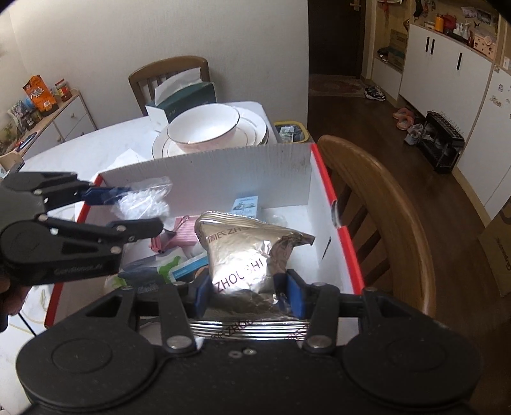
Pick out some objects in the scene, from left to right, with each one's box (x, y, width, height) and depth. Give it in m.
1. white cardboard box: [45, 144, 318, 183]; 0.301 m
2. wooden chair: [128, 56, 82, 60]; 1.024 m
3. green tissue box: [146, 82, 71, 50]; 0.456 m
4. white plate: [152, 125, 17, 34]; 0.395 m
5. white plate: [163, 126, 85, 31]; 0.377 m
6. white bowl: [167, 104, 73, 47]; 0.377 m
7. small blue box: [230, 196, 28, 23]; 0.271 m
8. white plate: [234, 106, 35, 39]; 0.386 m
9. white plate: [236, 117, 21, 29]; 0.409 m
10. wooden chair: [318, 136, 118, 180]; 0.316 m

